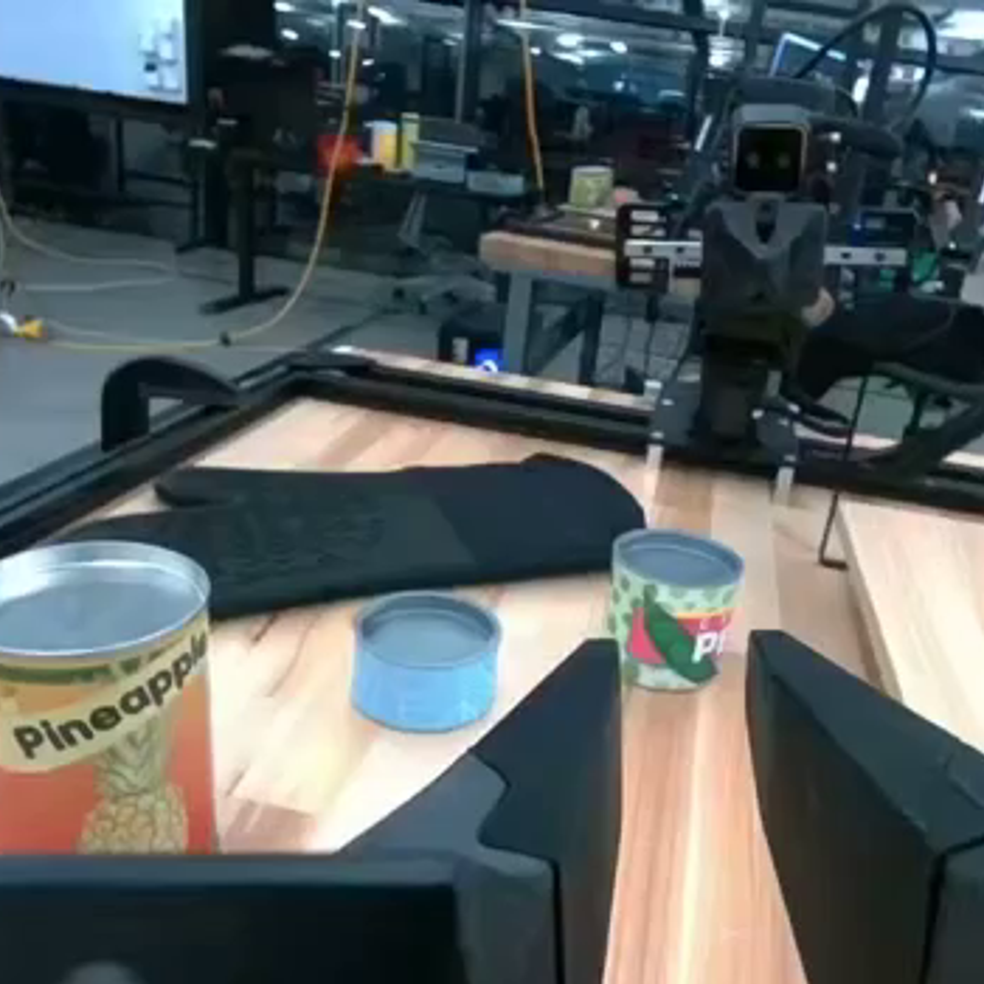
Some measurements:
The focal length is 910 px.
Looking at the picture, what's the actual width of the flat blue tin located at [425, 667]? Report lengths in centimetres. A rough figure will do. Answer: Best guess: 6 centimetres.
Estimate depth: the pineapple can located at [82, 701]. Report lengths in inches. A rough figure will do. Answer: Somewhere near 9 inches.
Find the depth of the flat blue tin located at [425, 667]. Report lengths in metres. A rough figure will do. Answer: Its depth is about 0.37 metres.
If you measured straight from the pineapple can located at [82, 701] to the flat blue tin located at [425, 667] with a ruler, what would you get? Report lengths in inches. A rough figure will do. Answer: Straight line: 6 inches.
